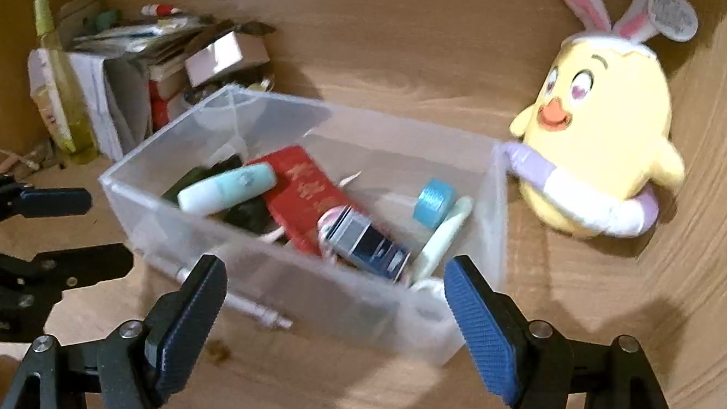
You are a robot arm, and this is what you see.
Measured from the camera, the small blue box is 20.1 centimetres away.
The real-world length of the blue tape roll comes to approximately 3.7 centimetres.
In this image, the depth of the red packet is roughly 25.5 centimetres.
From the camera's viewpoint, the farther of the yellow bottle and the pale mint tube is the yellow bottle.
